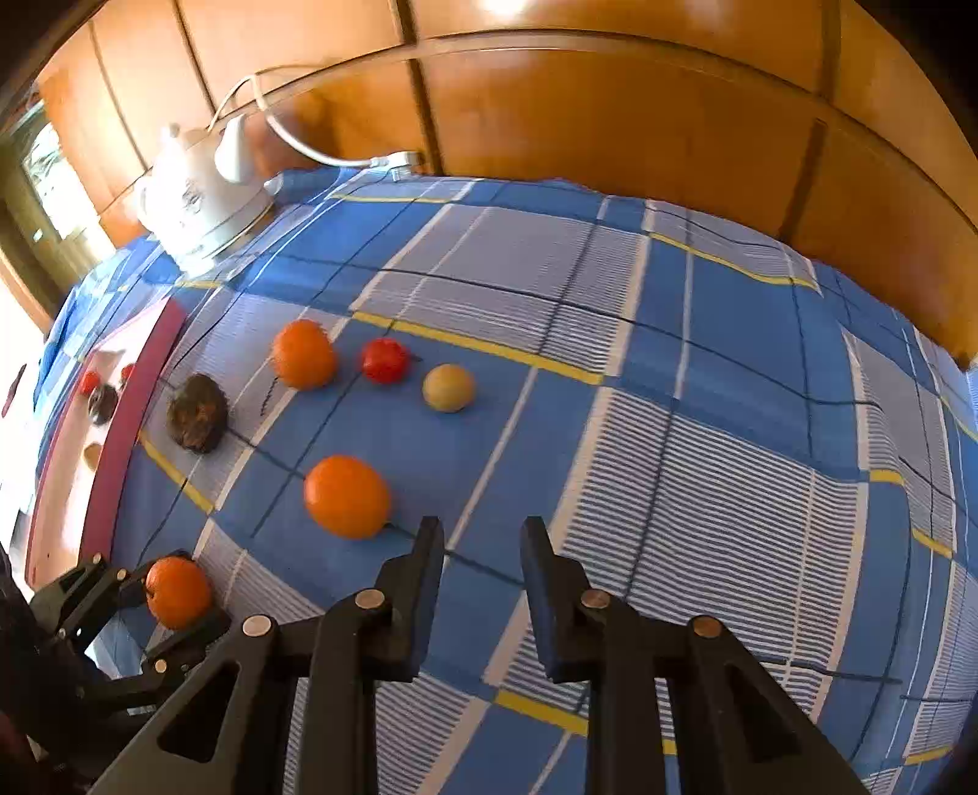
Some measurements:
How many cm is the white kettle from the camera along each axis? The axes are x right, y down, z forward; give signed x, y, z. (-29.7, -24.6, 25.8)
